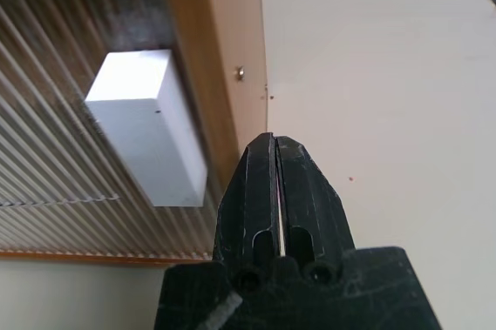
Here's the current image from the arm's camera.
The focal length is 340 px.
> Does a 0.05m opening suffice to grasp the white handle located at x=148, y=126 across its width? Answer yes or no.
Yes.
